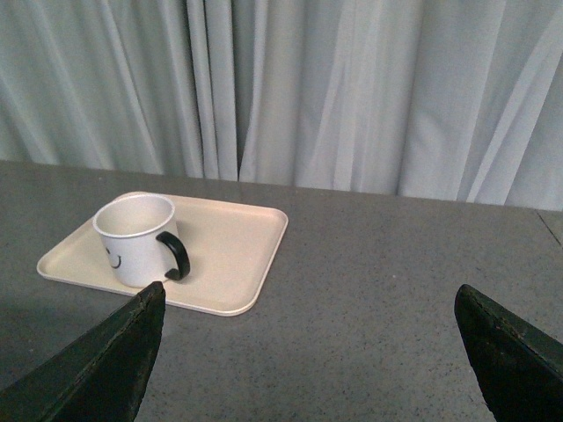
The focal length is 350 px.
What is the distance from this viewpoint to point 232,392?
0.325 m

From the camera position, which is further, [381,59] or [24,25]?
[24,25]

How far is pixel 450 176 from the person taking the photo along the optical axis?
22.79 inches

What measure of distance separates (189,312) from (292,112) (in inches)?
14.52

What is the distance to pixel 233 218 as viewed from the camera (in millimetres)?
580

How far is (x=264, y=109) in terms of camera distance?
1.965 ft

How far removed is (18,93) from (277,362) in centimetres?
73.6

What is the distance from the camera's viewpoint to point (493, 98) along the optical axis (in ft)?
1.626

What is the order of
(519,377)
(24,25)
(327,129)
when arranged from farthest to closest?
(24,25) > (327,129) > (519,377)

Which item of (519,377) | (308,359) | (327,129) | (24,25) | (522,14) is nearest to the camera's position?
(519,377)

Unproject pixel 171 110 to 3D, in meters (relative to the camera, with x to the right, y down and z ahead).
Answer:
(-0.206, -0.196, 0.654)

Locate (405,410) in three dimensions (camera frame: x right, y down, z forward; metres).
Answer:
(0.110, 0.173, 0.308)

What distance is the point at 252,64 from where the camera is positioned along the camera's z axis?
0.556 metres

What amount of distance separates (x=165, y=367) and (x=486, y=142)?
1.767ft

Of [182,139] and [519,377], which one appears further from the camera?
[182,139]

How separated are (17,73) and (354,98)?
0.648m

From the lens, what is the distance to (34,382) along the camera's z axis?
6.2 cm

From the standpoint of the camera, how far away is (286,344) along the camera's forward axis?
0.369 m

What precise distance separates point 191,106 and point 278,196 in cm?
22.5

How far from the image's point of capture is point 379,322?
393 millimetres

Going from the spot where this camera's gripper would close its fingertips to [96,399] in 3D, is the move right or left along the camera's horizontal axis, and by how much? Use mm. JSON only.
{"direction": "left", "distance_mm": 45}

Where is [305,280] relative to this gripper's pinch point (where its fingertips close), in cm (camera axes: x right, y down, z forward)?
(2.3, 6.1, 35.3)

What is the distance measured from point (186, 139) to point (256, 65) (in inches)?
8.17

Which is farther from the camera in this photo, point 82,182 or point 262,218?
point 82,182

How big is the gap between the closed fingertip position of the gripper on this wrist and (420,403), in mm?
284

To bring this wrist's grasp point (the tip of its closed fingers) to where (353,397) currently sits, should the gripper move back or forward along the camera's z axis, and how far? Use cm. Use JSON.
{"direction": "forward", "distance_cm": 21.8}

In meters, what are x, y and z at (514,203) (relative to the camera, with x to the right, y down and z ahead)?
(0.397, -0.020, 0.593)
